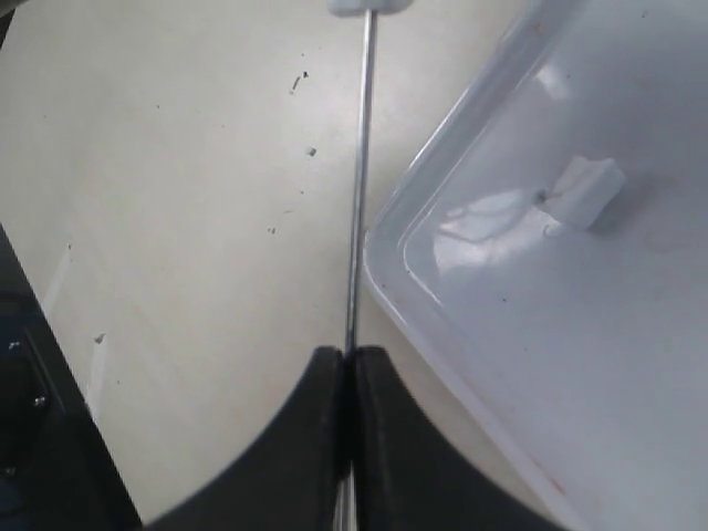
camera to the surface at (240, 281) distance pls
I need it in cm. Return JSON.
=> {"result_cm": 34.0}
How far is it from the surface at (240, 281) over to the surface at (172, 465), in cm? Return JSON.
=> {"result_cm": 12.9}
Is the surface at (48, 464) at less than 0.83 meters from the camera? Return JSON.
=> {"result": true}
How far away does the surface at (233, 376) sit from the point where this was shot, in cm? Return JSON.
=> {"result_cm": 33.1}
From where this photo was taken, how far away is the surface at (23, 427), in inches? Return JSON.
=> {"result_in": 17.0}
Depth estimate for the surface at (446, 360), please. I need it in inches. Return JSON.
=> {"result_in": 9.4}
